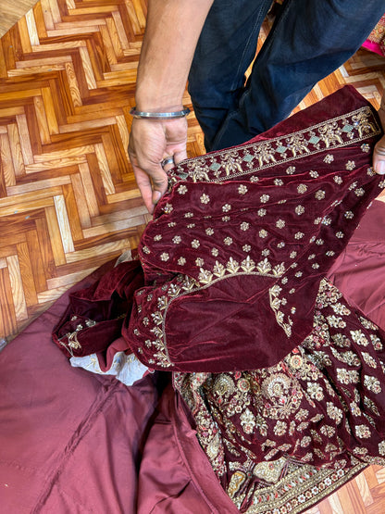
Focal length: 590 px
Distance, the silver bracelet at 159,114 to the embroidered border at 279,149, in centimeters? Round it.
Roughly 15 cm in a straight line.

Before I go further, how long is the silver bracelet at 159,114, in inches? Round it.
It's 3 in long.

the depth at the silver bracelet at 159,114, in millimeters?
The silver bracelet at 159,114 sits about 678 mm away.

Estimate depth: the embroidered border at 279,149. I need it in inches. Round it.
27 in from the camera.

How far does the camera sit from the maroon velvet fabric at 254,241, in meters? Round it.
0.72 m from the camera.

